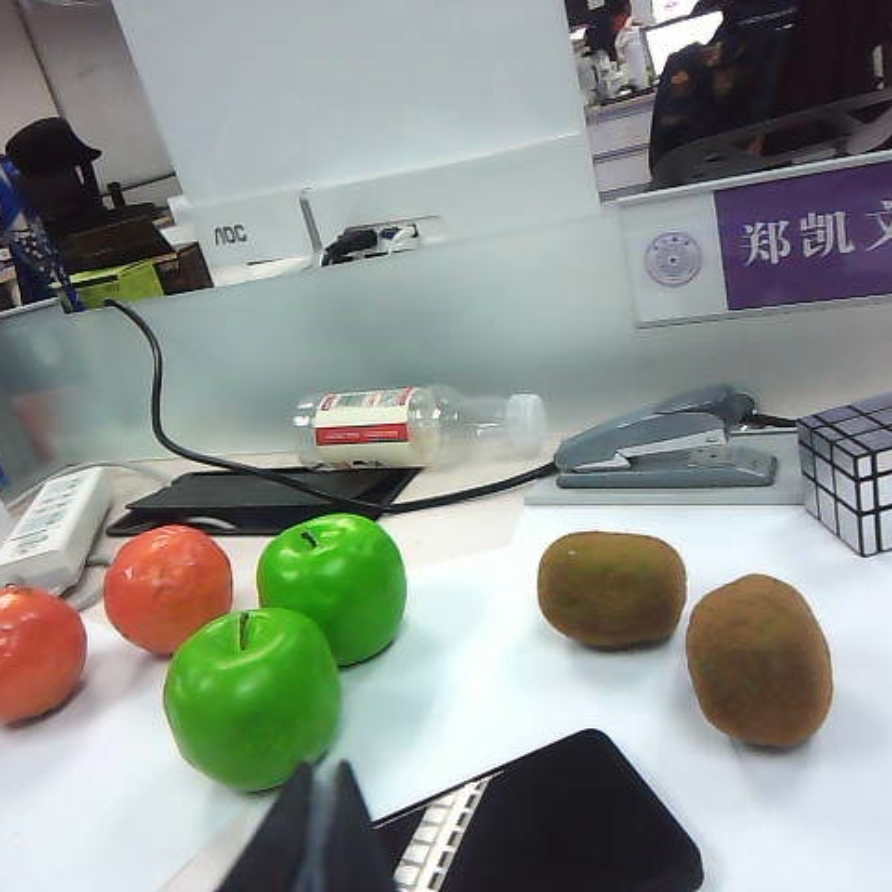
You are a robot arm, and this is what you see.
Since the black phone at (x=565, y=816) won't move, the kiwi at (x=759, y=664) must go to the left in the image to meet it.
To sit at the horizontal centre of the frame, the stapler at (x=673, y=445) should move left.
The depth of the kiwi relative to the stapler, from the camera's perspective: closer.
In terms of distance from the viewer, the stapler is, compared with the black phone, farther.
